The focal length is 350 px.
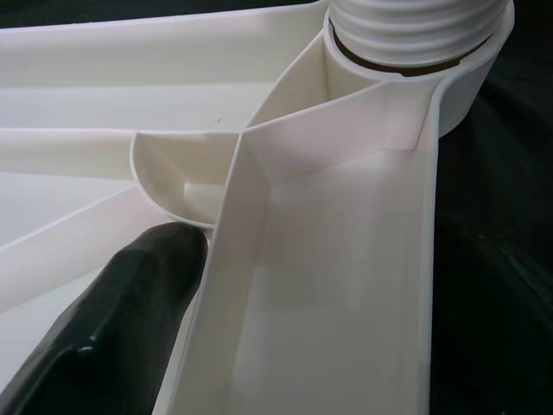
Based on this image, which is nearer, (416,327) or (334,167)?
(416,327)

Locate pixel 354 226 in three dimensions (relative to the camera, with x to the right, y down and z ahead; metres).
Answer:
(0.021, 0.005, 0.101)

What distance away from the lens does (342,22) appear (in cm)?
8.6

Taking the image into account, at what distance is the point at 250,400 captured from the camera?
0.090m

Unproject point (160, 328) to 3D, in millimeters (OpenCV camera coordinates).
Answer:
(-24, 24, 70)

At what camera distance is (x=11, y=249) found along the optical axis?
112mm

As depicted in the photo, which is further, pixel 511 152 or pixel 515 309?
pixel 511 152

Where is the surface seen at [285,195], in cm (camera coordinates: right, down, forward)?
(0.1, -0.5, 11.1)

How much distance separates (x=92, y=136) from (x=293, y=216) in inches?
2.96

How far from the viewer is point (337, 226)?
0.103 m

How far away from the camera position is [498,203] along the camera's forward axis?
4.03 inches

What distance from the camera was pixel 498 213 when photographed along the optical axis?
10.1 centimetres

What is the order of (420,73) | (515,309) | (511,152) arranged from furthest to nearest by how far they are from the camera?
(511,152)
(420,73)
(515,309)

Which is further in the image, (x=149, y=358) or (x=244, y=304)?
(x=244, y=304)

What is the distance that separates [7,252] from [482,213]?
149 millimetres

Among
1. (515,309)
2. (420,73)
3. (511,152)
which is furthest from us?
(511,152)

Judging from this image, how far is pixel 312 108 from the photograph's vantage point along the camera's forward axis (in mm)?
90

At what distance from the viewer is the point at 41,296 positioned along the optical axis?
0.128m

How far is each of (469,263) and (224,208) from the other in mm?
58

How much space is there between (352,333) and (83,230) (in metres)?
0.089

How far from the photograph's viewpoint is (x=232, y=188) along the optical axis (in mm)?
94

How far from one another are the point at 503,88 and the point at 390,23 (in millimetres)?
62

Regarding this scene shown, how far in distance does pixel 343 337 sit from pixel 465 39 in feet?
0.253
